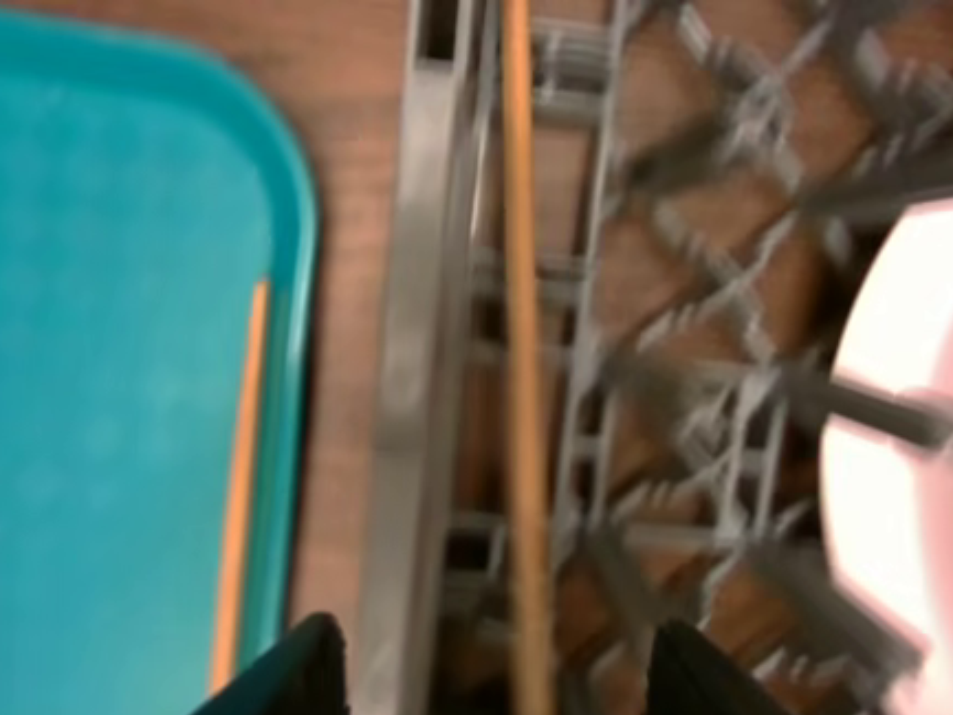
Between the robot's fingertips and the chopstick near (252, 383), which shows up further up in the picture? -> The chopstick near (252, 383).
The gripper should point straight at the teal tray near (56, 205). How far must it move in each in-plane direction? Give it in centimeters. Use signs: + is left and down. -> (13.0, -3.5)
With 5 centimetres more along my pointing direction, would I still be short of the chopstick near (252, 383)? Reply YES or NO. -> YES.
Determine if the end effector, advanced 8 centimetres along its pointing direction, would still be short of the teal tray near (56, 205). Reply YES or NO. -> YES.
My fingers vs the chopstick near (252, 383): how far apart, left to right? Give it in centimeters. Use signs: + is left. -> 7.4
